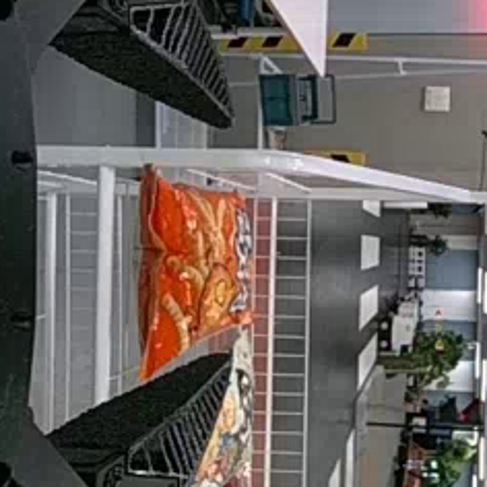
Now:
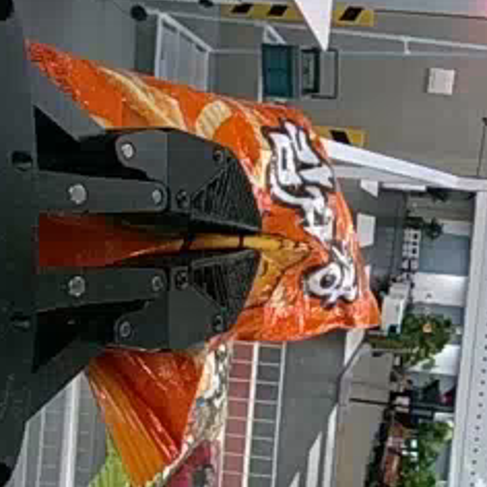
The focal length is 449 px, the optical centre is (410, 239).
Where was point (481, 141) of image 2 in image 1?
[482, 154]
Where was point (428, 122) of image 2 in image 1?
[427, 140]
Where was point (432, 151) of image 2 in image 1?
[433, 168]
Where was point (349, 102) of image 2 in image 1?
[348, 125]
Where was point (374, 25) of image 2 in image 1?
[367, 49]
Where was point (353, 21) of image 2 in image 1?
[347, 47]
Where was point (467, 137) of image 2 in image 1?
[467, 151]
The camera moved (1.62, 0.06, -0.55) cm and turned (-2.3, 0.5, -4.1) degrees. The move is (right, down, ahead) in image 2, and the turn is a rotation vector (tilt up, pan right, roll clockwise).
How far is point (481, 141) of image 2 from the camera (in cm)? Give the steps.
In image 1: (482, 154)
Lens distortion: small
Corrected for the turn = (482, 154) rotated by (2.3, -0.5, 4.1) degrees = (485, 141)
Shift in x = 485 - 481 = 4 px, too small to triangulate
Depth by eye: about 219.4 cm
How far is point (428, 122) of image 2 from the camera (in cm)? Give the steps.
In image 1: (427, 140)
Lens distortion: small
Corrected for the turn = (427, 140) rotated by (2.3, -0.5, 4.1) degrees = (431, 122)
Shift in x = 431 - 428 = 3 px, too small to triangulate
Depth by eye: about 224.1 cm
